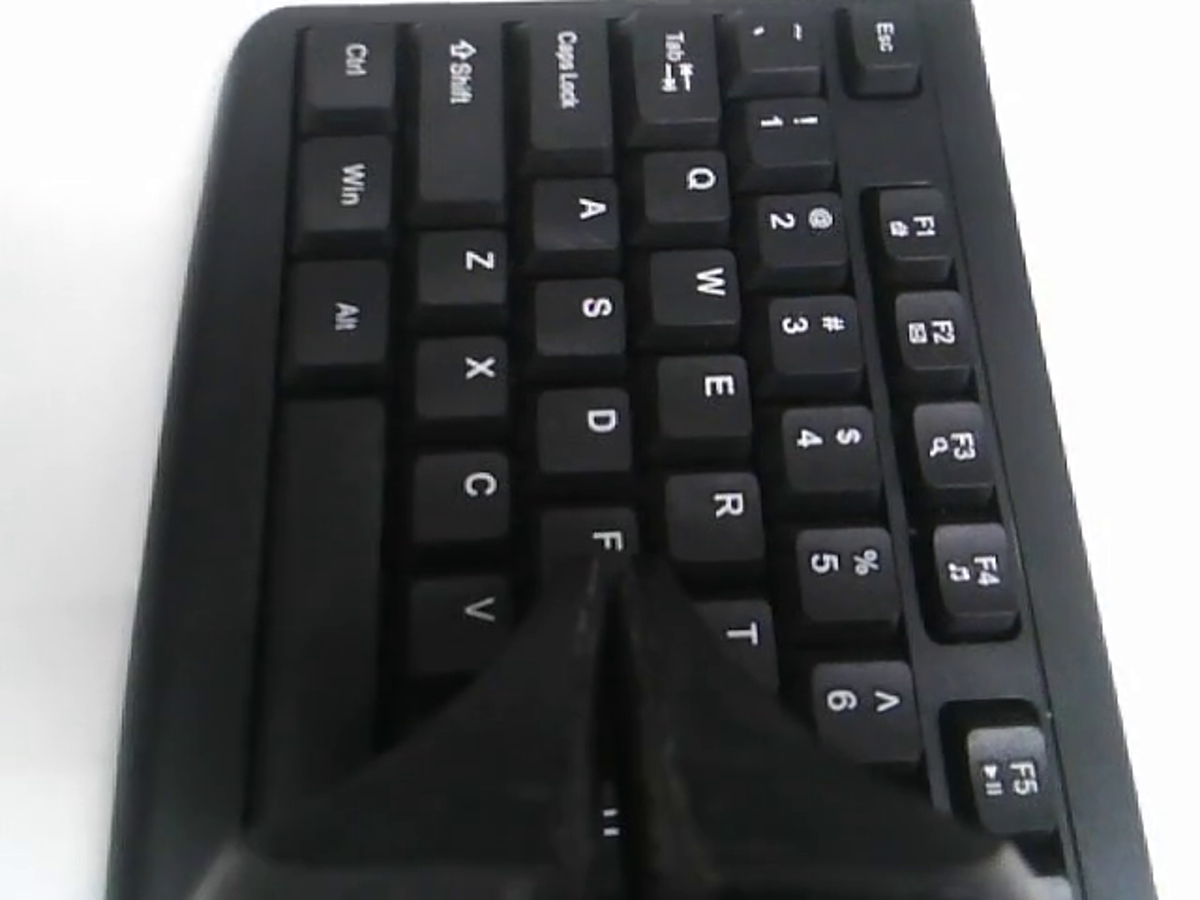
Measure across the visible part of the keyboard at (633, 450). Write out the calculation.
Physical size ≈ 14.3 cm
Edge pixels: (162, 450), (1060, 450)
Apparent size = 1060 - 162 = 898 px
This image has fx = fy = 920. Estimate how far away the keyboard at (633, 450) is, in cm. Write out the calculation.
Depth = focal length × physical size / apparent size = 920 × 14.3 / 898 = 14.7 cm
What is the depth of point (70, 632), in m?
0.15
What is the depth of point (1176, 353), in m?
0.18
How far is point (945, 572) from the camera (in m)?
0.14
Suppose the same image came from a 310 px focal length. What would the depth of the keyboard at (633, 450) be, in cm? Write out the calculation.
Depth = focal length × physical size / apparent size = 310 × 14.3 / 898 = 4.9 cm
